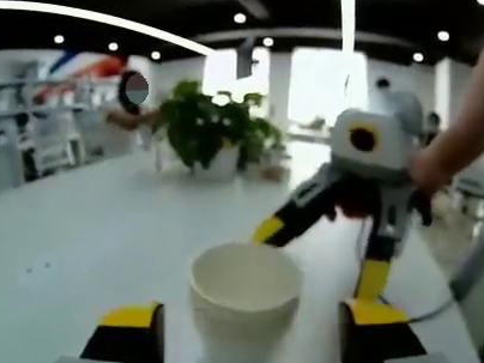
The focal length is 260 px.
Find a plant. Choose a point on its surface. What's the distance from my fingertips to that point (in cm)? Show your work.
Where the fingertips would meet: pixel (241, 295), depth ~ 12.4 cm
Plant: pixel (201, 123), depth ~ 65.9 cm
Ahead = object depth - fingertip depth = 65.9 - 12.4 = 53.5 cm
Right of the fingertips ~ -11.8 cm
Down from the fingertips ~ -24.6 cm
Distance = sqrt(ahead**2 + right**2 + down**2) = sqrt(53.5**2 + (-11.8)**2 + (-24.6)**2) = 60.1 cm
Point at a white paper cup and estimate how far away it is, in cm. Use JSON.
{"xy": [244, 284], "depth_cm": 18.2}
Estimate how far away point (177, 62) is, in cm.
554.8
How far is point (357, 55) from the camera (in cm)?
445.2
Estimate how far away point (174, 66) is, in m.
5.60
